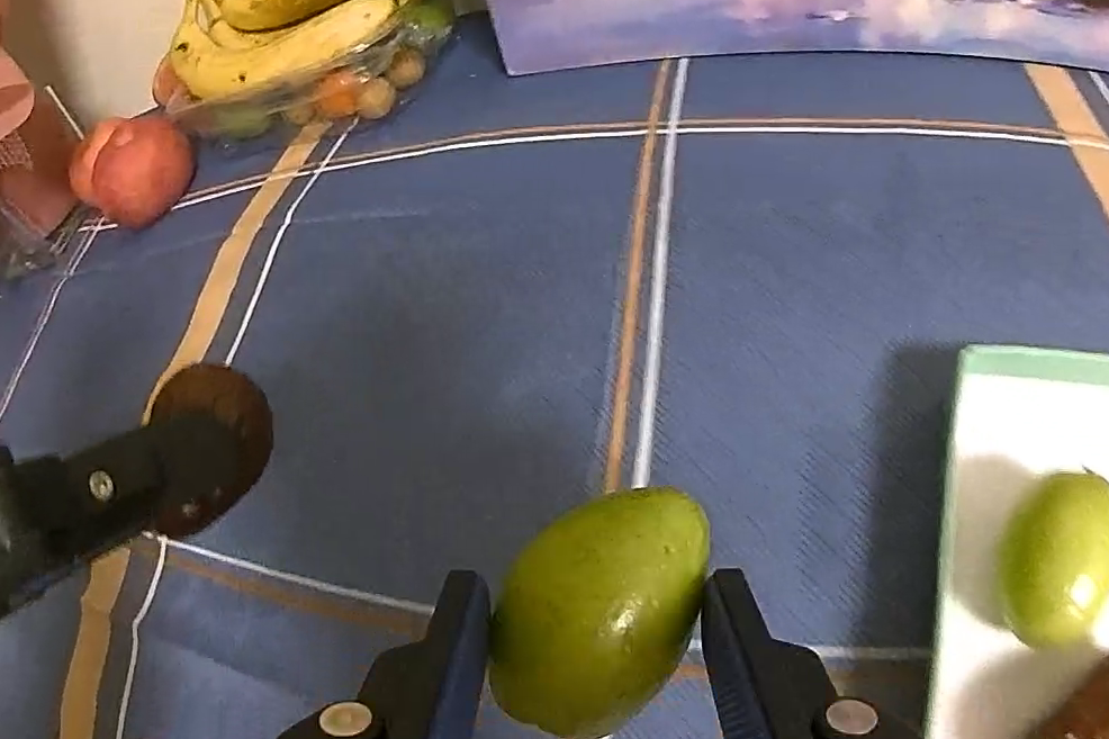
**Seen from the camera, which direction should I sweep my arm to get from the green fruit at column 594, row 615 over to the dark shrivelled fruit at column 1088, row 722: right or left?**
Right

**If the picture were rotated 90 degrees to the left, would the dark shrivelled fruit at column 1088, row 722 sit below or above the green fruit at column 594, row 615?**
Above

